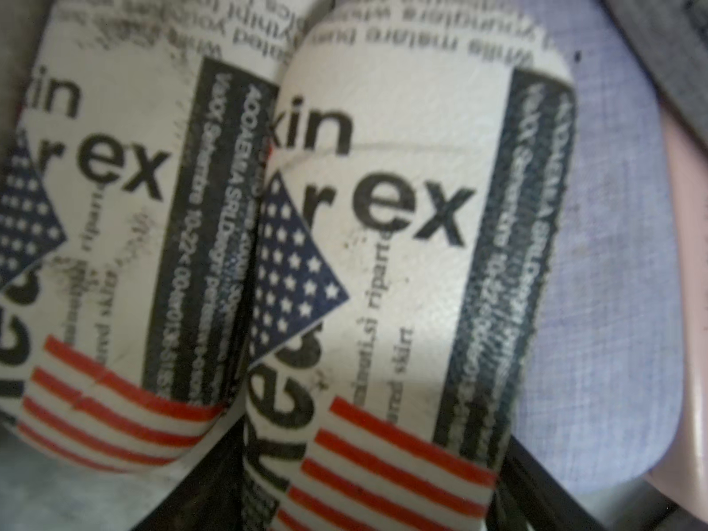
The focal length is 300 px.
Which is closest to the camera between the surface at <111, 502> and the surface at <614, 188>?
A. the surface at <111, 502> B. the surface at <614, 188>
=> B
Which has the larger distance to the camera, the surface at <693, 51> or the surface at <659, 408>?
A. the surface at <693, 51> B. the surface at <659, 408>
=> B
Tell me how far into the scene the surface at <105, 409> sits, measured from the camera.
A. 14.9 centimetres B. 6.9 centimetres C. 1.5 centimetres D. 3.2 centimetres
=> B
